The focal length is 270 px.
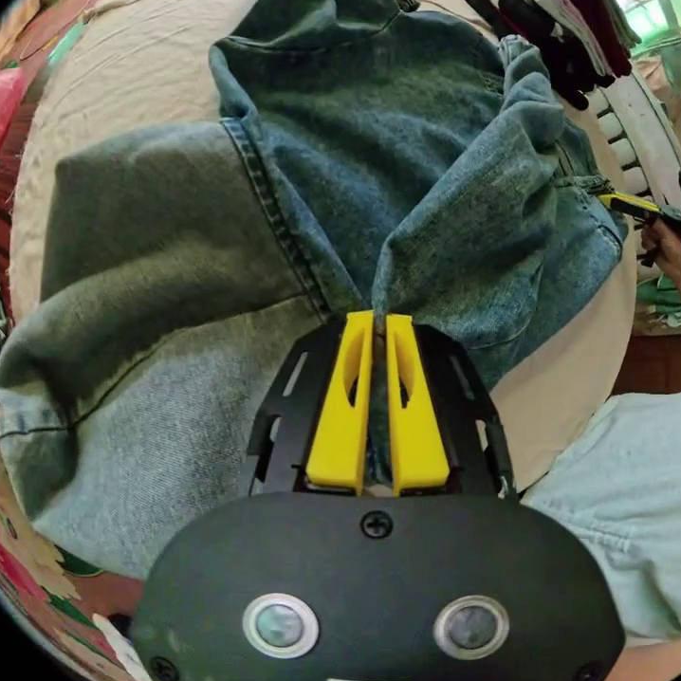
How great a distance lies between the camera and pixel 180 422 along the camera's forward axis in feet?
0.38

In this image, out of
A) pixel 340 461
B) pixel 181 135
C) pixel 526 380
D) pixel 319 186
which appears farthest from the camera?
pixel 526 380

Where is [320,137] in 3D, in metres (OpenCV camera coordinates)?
(-0.020, -0.145, 0.158)

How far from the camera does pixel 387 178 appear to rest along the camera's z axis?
6.88 inches

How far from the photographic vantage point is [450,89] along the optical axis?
0.588 feet

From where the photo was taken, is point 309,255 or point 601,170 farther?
point 601,170

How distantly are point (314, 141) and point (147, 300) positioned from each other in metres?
0.15

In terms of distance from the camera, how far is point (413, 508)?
50mm

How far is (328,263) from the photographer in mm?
138

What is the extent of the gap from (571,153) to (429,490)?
0.54 metres

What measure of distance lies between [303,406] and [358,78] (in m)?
0.26

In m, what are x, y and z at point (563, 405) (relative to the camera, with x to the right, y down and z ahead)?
(0.284, 0.092, 0.261)

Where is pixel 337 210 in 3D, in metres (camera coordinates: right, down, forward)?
(-0.004, -0.081, 0.155)

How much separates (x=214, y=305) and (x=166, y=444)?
0.07 m

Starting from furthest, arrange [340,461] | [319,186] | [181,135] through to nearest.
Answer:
[319,186] → [181,135] → [340,461]

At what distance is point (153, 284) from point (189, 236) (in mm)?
31

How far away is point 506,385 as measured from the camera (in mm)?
229

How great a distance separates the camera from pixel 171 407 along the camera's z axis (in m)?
0.12

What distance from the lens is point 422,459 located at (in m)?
0.07

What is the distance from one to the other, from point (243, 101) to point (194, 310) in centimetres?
12.4

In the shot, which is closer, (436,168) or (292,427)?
(292,427)

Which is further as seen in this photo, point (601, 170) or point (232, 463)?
point (601, 170)

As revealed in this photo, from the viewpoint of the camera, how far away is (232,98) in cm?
11.1
